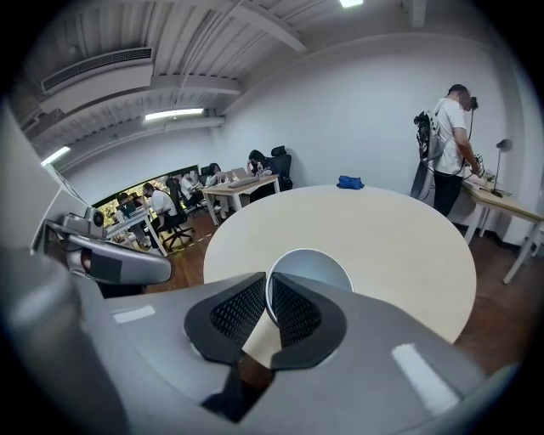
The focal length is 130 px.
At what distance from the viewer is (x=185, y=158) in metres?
2.952

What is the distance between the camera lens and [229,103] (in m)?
2.353

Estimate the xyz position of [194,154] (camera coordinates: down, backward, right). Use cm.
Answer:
(-166.2, -308.8, -225.4)

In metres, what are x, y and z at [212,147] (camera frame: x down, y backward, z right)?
(-1.985, -3.409, -1.845)

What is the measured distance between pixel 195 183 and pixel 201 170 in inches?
38.88

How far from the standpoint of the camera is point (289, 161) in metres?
2.055

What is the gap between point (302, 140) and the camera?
183.3 cm

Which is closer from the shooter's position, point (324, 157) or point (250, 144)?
point (324, 157)

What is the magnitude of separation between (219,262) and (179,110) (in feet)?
9.292

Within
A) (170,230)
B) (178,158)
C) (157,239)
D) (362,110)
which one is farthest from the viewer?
(178,158)

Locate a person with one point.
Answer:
(448,144)

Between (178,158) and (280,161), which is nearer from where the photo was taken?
(280,161)

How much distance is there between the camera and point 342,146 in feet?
4.882

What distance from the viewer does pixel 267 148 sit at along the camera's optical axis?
231.8 centimetres

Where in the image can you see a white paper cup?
[312,266]

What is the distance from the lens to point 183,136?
8.927 feet

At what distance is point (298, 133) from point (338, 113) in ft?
2.224

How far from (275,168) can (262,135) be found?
0.974 metres

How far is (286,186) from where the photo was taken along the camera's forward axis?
2.072m
